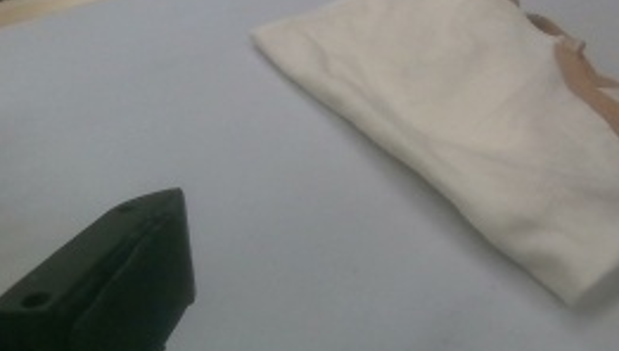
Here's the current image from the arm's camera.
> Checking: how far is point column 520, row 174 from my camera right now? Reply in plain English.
The depth of point column 520, row 174 is 193 mm.
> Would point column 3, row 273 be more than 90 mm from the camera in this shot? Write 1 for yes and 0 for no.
1
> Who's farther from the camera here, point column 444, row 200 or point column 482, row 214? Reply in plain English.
Between point column 444, row 200 and point column 482, row 214, the greater distance from the camera belongs to point column 444, row 200.
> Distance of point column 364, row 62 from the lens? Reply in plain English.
The z-distance from the camera to point column 364, row 62 is 293 mm.
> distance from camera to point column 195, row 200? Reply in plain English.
Judging by eye, point column 195, row 200 is 227 mm from the camera.
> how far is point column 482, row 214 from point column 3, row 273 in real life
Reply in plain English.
Point column 482, row 214 lies at a distance from point column 3, row 273 of about 182 mm.
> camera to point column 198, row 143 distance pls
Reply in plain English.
Point column 198, row 143 is at a depth of 255 mm.
